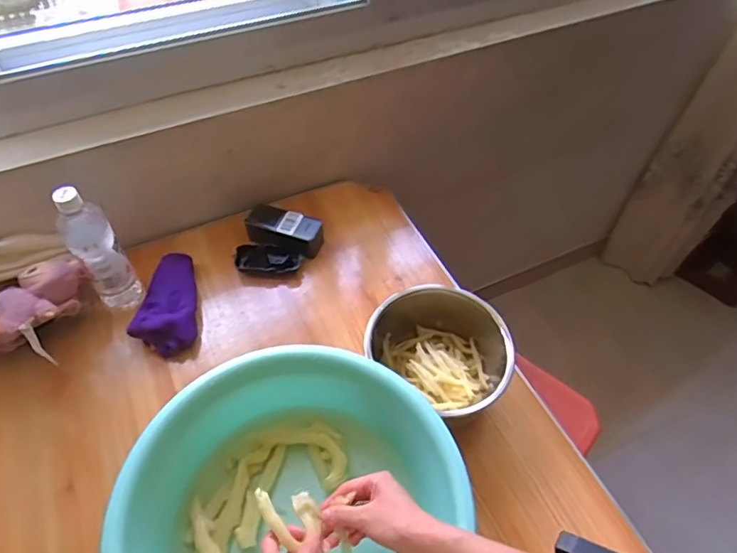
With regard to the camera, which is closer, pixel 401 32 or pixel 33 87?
pixel 33 87

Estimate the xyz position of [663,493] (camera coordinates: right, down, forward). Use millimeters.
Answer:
(1022, 754, 1796)

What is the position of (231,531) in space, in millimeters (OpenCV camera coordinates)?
(-167, 309, 620)

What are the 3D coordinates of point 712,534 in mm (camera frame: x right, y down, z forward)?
(1141, 858, 1720)

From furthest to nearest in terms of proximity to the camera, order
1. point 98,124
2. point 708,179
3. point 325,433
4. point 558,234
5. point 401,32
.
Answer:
point 558,234, point 708,179, point 401,32, point 98,124, point 325,433

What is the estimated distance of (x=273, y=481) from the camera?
0.681 meters

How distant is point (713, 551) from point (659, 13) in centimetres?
167.0

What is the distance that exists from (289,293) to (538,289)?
1489mm

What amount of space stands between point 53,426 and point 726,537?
1.993 m

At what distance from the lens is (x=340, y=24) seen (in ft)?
2.836

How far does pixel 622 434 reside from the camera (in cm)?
184.9

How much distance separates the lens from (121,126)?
77.8cm

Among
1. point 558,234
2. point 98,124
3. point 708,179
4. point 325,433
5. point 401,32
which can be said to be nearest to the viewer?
point 325,433

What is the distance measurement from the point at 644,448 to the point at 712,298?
24.52 inches

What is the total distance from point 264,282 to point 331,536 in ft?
1.447

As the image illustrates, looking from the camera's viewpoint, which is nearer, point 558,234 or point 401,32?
point 401,32

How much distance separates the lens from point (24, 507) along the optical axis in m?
0.650

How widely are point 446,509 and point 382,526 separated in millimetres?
101

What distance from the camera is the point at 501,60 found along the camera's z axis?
151.6 cm

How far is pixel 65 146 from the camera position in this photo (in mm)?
764

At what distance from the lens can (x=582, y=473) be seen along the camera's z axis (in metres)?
0.693

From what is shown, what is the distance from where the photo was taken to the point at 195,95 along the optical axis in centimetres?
80.2
